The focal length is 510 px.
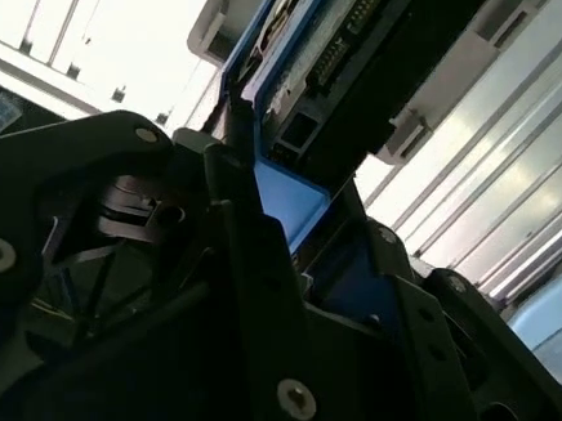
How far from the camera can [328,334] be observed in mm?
88

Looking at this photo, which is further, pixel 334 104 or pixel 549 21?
pixel 549 21

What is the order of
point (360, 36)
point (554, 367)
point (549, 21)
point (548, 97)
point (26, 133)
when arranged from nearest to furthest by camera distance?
1. point (26, 133)
2. point (360, 36)
3. point (549, 21)
4. point (548, 97)
5. point (554, 367)

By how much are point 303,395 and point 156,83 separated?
0.377m

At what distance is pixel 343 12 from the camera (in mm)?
117

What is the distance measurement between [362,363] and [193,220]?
46mm

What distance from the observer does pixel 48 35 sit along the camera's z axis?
1.246 ft

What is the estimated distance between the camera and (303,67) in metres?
0.128

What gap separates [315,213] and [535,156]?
40.0cm

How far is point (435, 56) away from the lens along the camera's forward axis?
113 millimetres

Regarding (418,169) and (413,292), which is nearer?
(413,292)

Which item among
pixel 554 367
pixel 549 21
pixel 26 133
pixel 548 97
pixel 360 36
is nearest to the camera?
pixel 26 133

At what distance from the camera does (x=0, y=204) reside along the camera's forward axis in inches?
2.83

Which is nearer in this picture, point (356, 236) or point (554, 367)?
point (356, 236)

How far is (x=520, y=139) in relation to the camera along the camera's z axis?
450mm

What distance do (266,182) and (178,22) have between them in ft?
0.990

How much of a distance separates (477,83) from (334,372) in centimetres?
39.1

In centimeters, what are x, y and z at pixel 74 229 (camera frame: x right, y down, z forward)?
(-4.0, 0.4, 9.8)

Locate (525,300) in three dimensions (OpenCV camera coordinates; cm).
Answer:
(23.7, 8.7, 51.6)

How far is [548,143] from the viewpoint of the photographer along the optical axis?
45.4 centimetres

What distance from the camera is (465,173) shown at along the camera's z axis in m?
0.467

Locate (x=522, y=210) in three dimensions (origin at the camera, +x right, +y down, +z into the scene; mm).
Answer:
(226, 0, 493)

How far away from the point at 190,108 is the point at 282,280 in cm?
35.8
